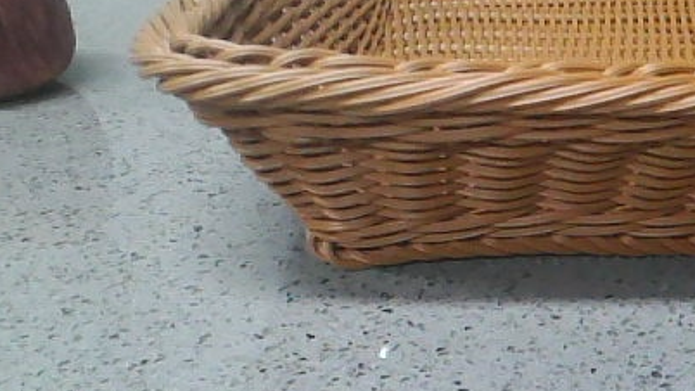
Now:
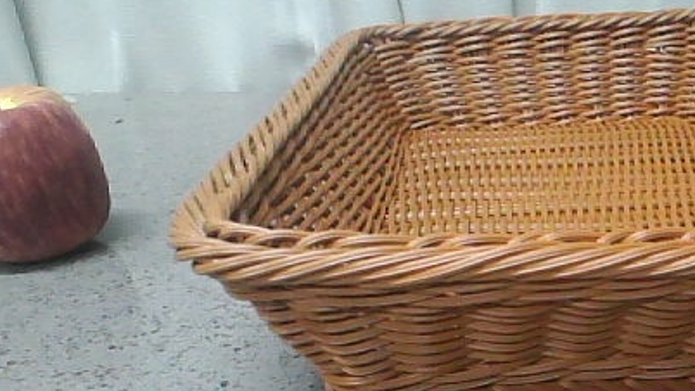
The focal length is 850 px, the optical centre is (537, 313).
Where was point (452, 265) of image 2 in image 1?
[442, 92]
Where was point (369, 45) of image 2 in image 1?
out of view
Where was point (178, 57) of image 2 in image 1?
out of view
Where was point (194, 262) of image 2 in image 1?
[159, 79]
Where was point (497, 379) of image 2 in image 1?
[487, 231]
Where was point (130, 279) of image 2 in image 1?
[98, 121]
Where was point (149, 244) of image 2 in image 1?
[119, 88]
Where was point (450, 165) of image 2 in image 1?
[440, 16]
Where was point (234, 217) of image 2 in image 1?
[203, 35]
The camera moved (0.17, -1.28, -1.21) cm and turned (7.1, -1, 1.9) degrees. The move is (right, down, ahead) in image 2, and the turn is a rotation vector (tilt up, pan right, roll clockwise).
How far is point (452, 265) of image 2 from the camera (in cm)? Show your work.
Match in image 1: (442, 92)
Lens distortion: small
Corrected for the turn = (442, 92) rotated by (-7.1, 1, -1.9) degrees = (454, 205)
Shift in y = 205 − 265 = -60 px
Pixels from centre = 205 − 313 = -108 px
Depth = (focal length × move down − pixels from centre × move ahead) ÷ shift = (850 × (-1.28) − (-108) × (-1.21)) ÷ (-60) = (-1088 − 130.68) ÷ (-60) = -1218.68 ÷ (-60) = 20.3 cm
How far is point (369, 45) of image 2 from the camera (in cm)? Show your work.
Match in image 1: out of view, so can't triangulate
Depth by eye ≈ 47.9 cm
